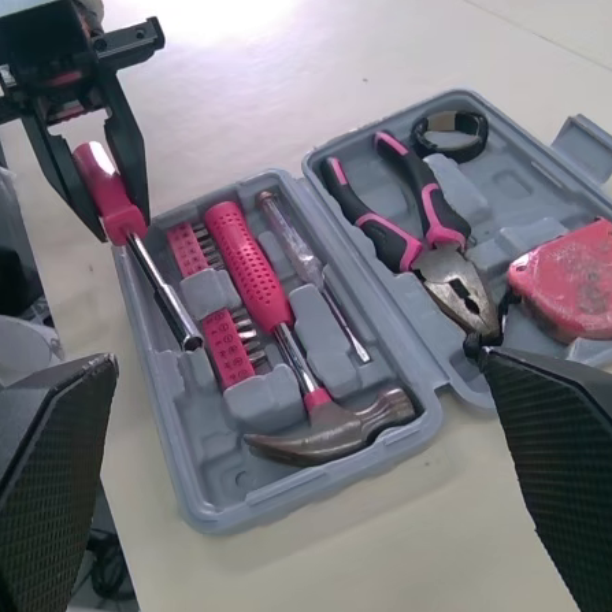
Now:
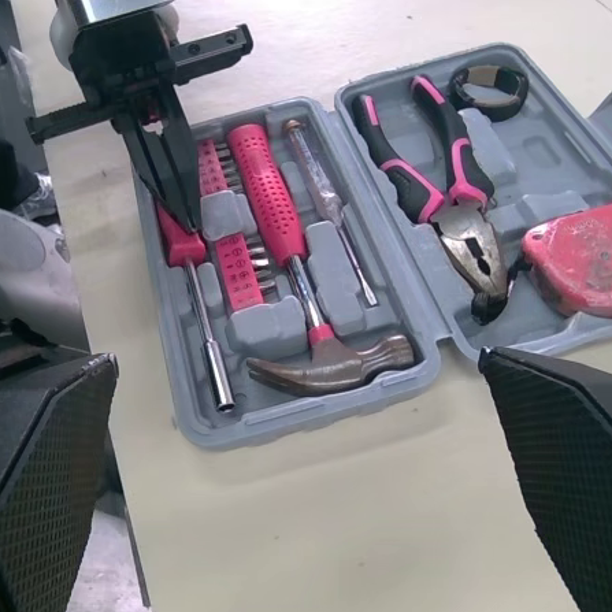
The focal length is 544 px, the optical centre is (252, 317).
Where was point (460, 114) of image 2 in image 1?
[425, 161]
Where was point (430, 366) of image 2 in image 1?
[432, 416]
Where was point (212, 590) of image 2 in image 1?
out of view
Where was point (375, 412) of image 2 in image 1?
[384, 473]
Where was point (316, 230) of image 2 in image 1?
[300, 295]
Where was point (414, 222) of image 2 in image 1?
[395, 272]
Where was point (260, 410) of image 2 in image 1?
[264, 486]
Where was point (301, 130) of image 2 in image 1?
[274, 200]
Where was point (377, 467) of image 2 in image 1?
[394, 533]
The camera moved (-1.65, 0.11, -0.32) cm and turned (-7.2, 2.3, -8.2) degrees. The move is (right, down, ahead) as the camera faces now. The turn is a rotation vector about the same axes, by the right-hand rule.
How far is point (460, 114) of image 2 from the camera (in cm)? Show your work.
Match in image 1: (425, 161)
Lens distortion: small
Without the rotation = (425, 161) rotated by (7.2, -2.3, 8.2) degrees = (434, 113)
Shift in x = 434 - 460 = -26 px
Pixels from centre = 434 - 252 = 182 px
Depth = (focal length × move right - pixels from centre × move ahead) / shift = (544 × (-1.65) - 182 × (-0.32)) / (-26) = (-897.6 - (-58.24)) / (-26) = -839.36 / (-26) = 32.3 cm
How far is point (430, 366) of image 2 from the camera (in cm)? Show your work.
Match in image 1: (432, 416)
Lens distortion: small
Without the rotation = (432, 416) rotated by (7.2, -2.3, 8.2) degrees = (395, 368)
Shift in x = 395 - 430 = -35 px
Pixels from centre = 395 - 252 = 143 px
Depth = (focal length × move right - pixels from centre × move ahead) / shift = (544 × (-1.65) - 143 × (-0.32)) / (-35) = (-897.6 - (-45.76)) / (-35) = -851.84 / (-35) = 24.3 cm
